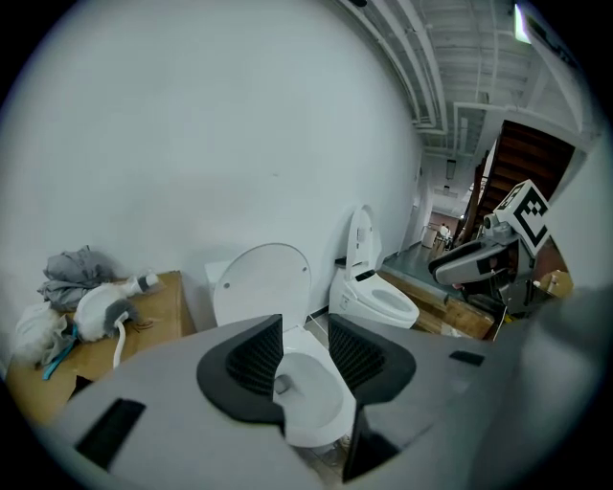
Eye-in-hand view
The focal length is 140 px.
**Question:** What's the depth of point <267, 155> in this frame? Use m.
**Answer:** 0.534

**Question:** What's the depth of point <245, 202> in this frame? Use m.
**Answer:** 0.546

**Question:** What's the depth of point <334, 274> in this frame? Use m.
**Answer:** 1.164

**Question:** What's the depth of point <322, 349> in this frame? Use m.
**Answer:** 0.525

